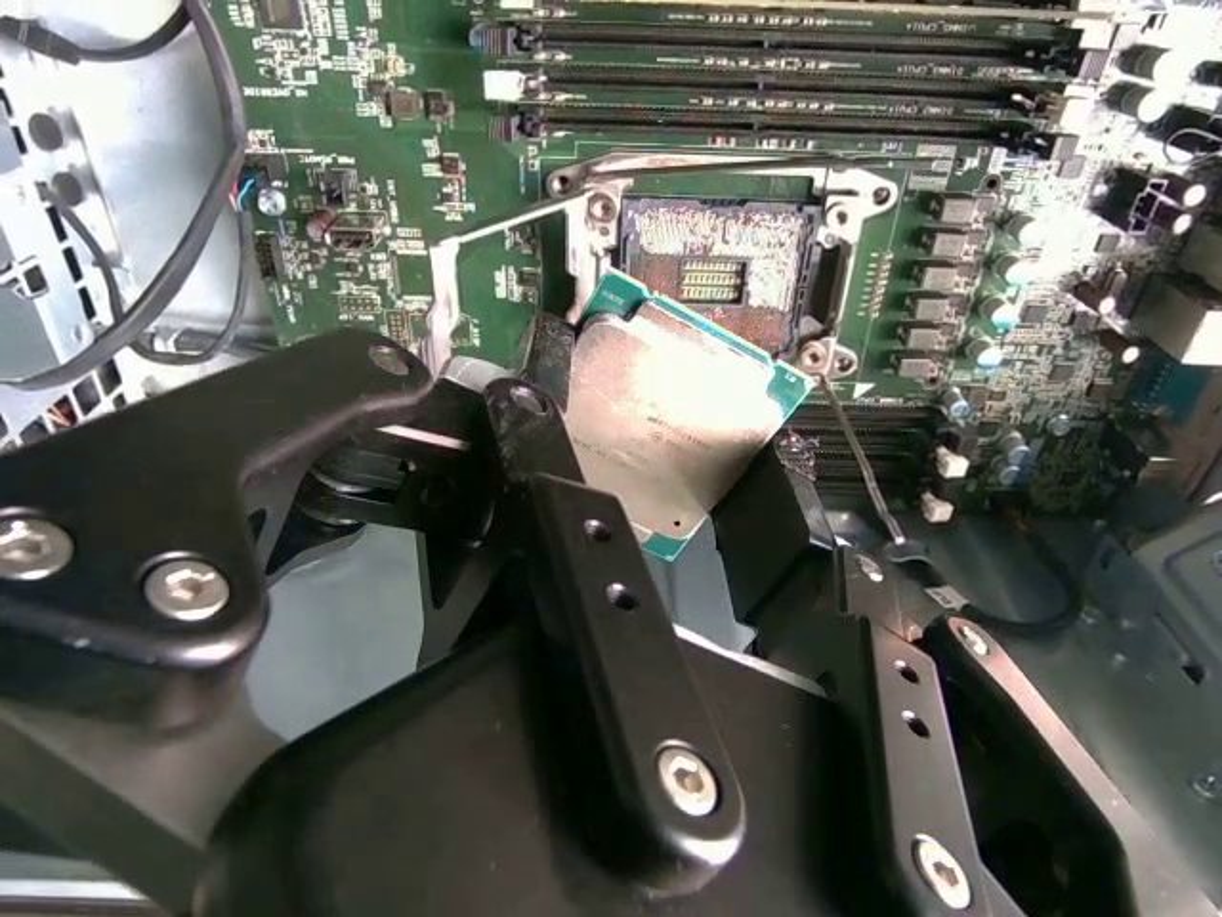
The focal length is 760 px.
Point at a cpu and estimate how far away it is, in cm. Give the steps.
Pixel: (678, 411)
Opposite edges: (577, 336), (741, 473)
Size in the image = sqrt((741 - 577)^2 + (473 - 336)^2) = 214 px
Real size ≈ 4.2 cm
Depth = focal length * real size / size in the image = 760 * 4.2 / 214 = 14.9 cm
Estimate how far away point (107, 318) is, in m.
0.256
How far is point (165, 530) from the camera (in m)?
0.068
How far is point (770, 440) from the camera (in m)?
0.146
